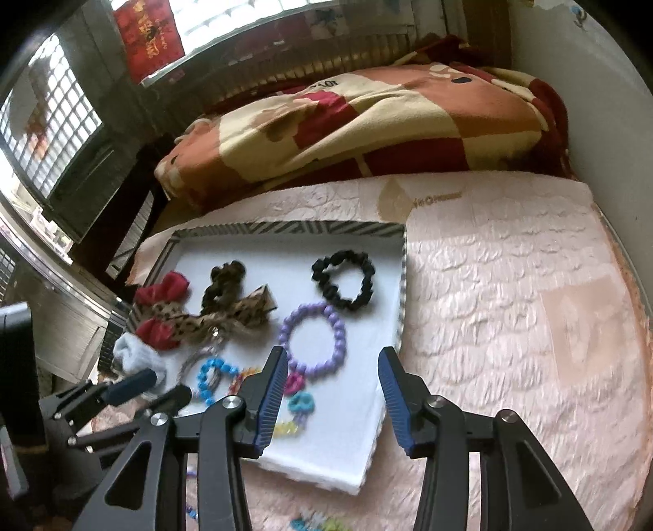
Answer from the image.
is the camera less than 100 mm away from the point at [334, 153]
no
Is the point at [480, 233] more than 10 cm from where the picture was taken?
yes
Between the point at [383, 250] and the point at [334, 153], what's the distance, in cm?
I'd say 13.9 cm.
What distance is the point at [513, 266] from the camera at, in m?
It's roughly 0.210 m from the lens.
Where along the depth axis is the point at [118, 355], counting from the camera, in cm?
The point at [118, 355] sits about 21.9 cm away.
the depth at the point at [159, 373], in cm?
22.7 cm or so.
